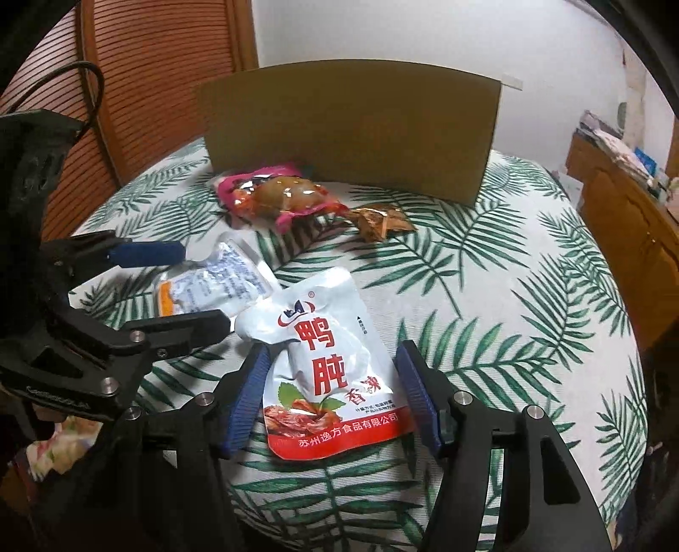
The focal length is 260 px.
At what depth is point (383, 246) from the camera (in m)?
0.18

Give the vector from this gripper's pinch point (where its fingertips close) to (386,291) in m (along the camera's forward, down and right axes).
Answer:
(0.022, -0.031, 0.031)

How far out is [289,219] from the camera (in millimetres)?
158

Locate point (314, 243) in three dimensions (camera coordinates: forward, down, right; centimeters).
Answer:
(18.3, -2.7, -1.3)

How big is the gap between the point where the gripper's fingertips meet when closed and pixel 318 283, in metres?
0.04

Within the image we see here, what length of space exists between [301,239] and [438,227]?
107mm

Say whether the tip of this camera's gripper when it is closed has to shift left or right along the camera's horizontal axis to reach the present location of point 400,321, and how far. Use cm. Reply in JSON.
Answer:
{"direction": "right", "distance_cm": 3.6}

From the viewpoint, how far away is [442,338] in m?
0.13

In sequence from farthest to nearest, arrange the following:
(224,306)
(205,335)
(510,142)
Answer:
(510,142) → (224,306) → (205,335)

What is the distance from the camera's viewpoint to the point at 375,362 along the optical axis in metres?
0.12

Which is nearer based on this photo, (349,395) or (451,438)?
(451,438)

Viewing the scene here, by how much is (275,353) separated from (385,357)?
51 millimetres

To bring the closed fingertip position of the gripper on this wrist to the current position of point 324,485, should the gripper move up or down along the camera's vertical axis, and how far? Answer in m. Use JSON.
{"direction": "down", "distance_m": 0.046}

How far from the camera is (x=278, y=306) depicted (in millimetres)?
124

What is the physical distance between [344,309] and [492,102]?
0.19 meters

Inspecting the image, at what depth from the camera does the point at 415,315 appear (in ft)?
0.46

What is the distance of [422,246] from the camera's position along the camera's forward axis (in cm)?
17.7

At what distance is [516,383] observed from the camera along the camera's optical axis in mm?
105

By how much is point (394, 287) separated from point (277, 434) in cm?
10.4

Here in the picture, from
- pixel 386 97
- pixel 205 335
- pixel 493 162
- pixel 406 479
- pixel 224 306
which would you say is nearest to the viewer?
pixel 406 479

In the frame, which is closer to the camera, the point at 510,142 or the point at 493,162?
the point at 493,162

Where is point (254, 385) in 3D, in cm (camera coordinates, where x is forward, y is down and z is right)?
(9.3, 4.1, -3.0)

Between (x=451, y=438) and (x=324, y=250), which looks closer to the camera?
(x=451, y=438)

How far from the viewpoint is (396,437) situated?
9.5cm

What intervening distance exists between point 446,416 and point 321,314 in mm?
73

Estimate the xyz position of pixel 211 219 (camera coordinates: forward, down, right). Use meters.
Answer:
(0.215, -0.056, -0.110)

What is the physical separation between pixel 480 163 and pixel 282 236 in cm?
17.3
